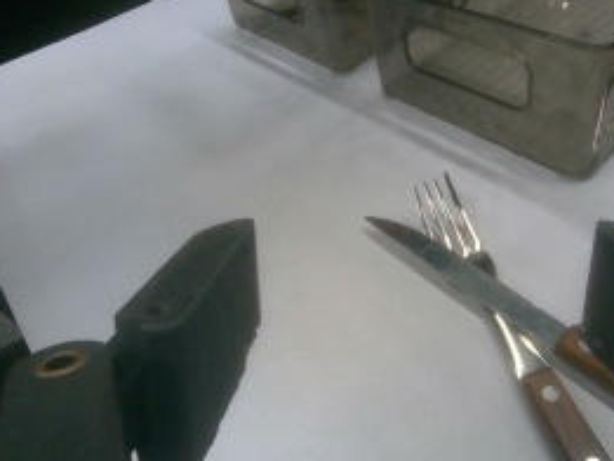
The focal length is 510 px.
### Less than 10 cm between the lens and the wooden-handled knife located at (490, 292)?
no

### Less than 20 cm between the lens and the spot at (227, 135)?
no

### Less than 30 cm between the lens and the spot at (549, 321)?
yes

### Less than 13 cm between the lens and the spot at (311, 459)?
no

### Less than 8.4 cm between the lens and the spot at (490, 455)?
no

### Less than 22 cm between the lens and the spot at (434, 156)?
no

